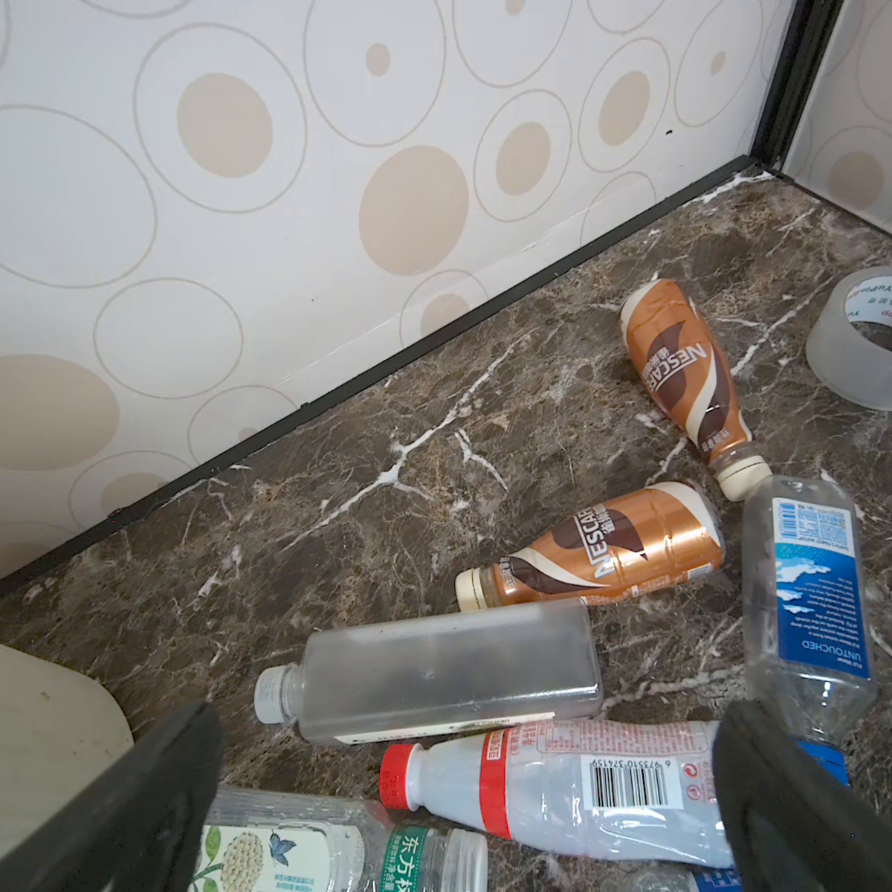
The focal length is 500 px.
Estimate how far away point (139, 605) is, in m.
0.392
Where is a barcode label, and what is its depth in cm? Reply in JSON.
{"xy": [618, 782], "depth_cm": 24.2}
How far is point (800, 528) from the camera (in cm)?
28.9
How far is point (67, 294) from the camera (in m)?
0.341
